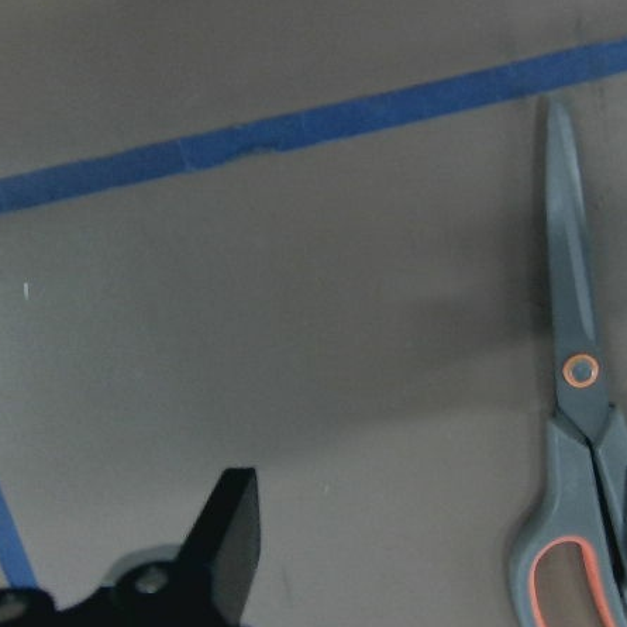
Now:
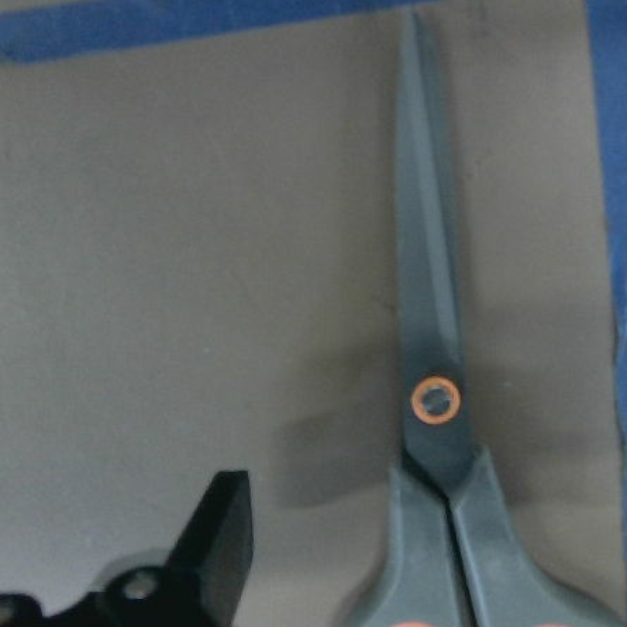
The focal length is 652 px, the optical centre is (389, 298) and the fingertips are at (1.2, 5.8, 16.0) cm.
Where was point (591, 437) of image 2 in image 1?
out of view
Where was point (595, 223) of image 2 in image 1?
out of view
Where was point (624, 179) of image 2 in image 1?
out of view
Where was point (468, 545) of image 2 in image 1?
[608, 476]
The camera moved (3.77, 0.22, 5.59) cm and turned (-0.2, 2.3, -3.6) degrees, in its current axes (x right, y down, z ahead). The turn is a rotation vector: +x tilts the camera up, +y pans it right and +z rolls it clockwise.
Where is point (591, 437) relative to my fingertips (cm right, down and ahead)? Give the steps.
In image 1: out of view, so can't triangulate
Depth by eye: about 15.1 cm
Right of the camera = (x - centre x) * depth / focal length = (591 - 389) * 15.1 / 652 = 4.7 cm
Down from the camera = (y - centre y) * depth / focal length = (437 - 298) * 15.1 / 652 = 3.2 cm
Offset = (right, down, depth) - fingertips = (4.7, 3.2, 15.1) - (1.2, 5.8, 16.0) = (3.5, -2.6, -0.9) cm
Between the fingers? no
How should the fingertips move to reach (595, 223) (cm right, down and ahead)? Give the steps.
In image 1: out of view, so can't triangulate
Depth by eye: about 14.2 cm
Right of the camera = (x - centre x) * depth / focal length = (595 - 389) * 14.2 / 652 = 4.5 cm
Down from the camera = (y - centre y) * depth / focal length = (223 - 298) * 14.2 / 652 = -1.6 cm
Offset = (right, down, depth) - fingertips = (4.5, -1.6, 14.2) - (1.2, 5.8, 16.0) = (3.3, -7.4, -1.8) cm
Between the fingers? no
